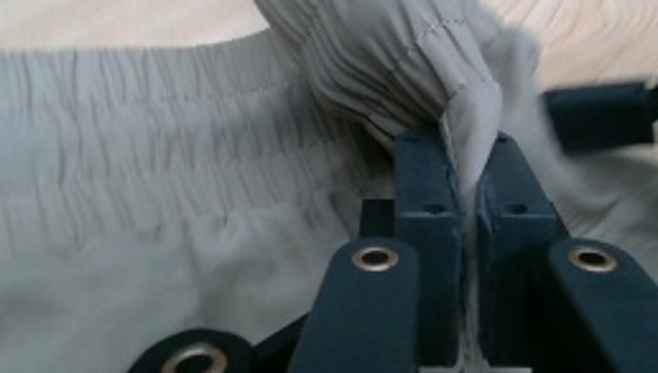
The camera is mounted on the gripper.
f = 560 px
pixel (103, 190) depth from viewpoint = 0.165 meters
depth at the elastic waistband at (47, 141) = 0.165 meters
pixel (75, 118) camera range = 0.171 meters
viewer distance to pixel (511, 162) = 0.094 meters
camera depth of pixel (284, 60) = 0.184 meters
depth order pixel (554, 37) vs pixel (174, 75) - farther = Pixel (554, 37)
